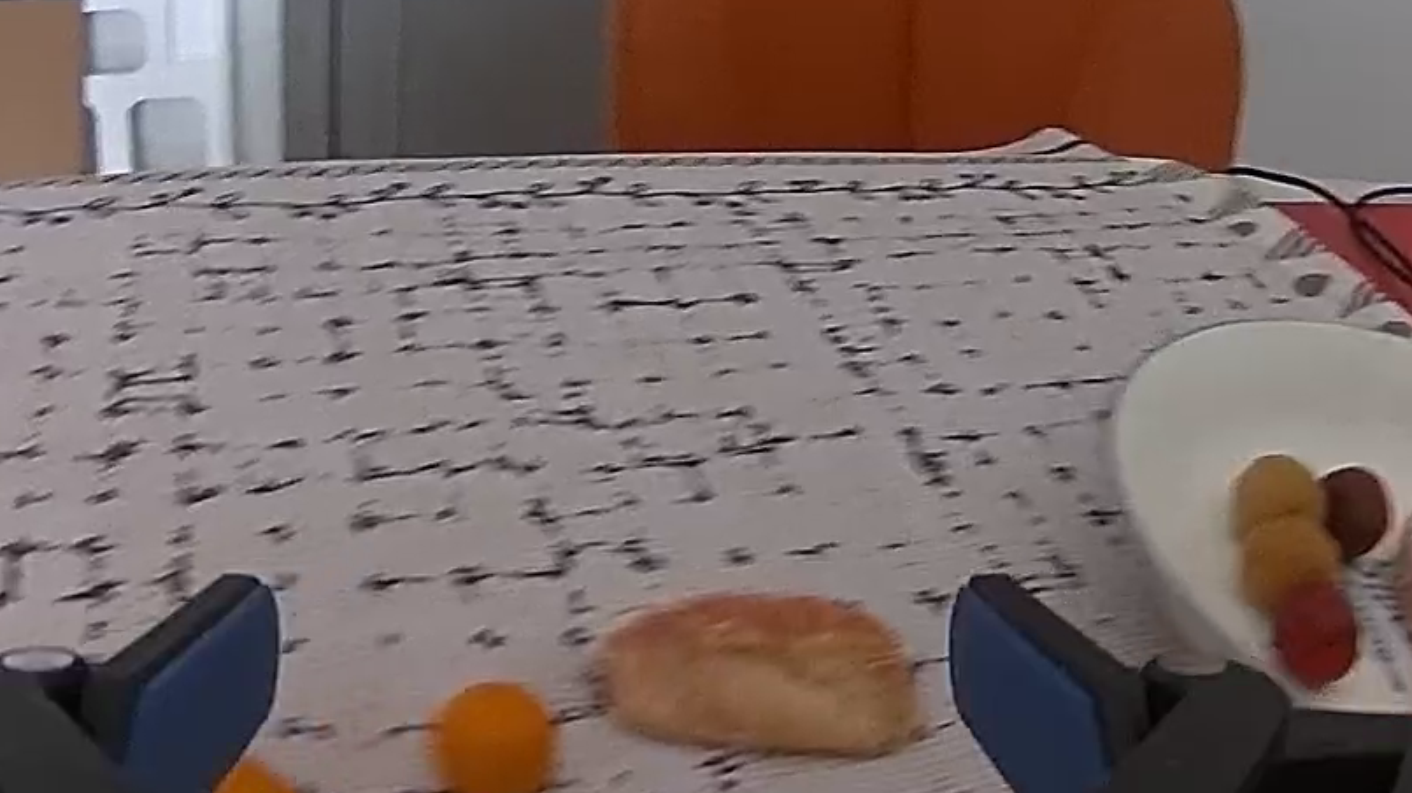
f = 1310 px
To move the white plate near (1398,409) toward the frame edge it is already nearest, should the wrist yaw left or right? left
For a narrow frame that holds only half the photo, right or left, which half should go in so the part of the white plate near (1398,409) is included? right
